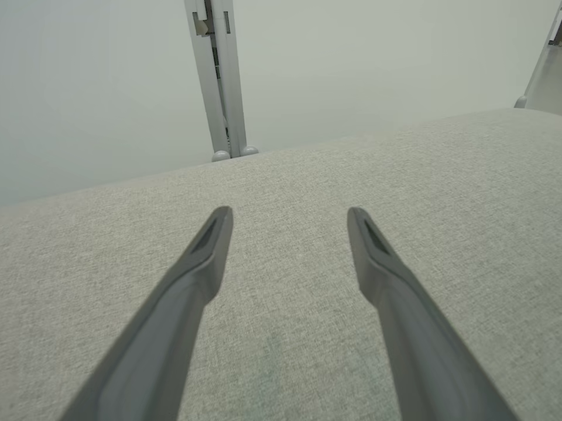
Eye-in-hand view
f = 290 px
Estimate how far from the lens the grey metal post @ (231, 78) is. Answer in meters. 0.537 meters.
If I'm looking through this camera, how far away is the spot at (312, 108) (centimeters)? 63.7 centimeters.
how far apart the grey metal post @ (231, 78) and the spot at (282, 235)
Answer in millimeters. 433 millimeters.
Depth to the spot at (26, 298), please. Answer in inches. 7.0 inches.
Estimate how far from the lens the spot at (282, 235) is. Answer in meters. 0.214 meters.
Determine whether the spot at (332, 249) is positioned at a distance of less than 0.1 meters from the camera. No.
